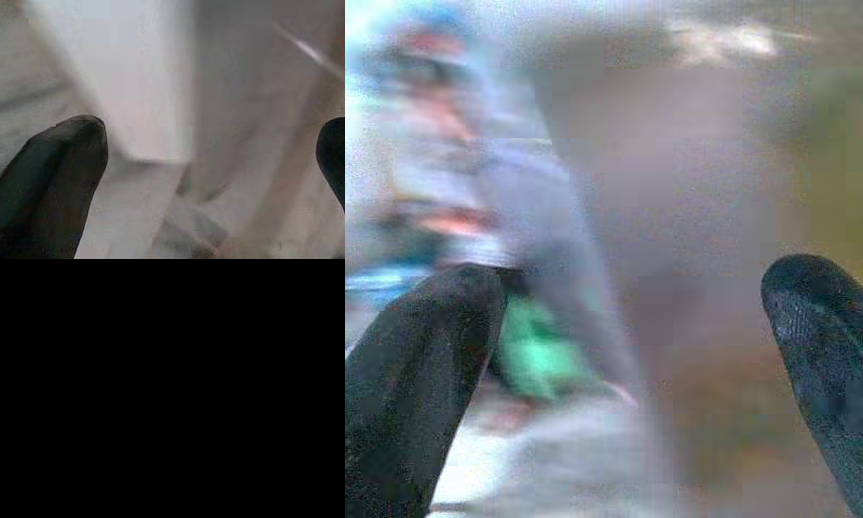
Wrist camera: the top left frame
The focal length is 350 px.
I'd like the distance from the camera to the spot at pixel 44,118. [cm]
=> 83.3 centimeters
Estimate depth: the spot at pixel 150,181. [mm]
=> 728 millimeters
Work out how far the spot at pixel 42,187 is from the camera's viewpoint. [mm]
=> 66 millimeters
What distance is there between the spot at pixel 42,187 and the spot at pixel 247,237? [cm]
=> 67.3 centimeters
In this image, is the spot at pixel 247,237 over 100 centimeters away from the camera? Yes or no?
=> no
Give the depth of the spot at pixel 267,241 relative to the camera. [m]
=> 0.678 meters
